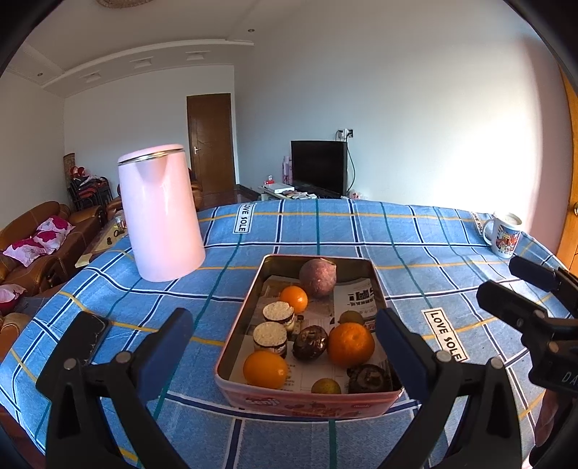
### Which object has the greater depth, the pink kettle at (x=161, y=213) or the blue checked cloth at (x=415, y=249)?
blue checked cloth

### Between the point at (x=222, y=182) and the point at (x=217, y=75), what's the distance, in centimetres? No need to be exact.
230

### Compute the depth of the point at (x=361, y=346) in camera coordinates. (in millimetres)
175

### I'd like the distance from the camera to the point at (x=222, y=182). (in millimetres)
4285

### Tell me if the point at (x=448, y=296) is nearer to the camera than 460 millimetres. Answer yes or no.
yes

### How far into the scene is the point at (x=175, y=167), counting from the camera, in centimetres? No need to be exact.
29

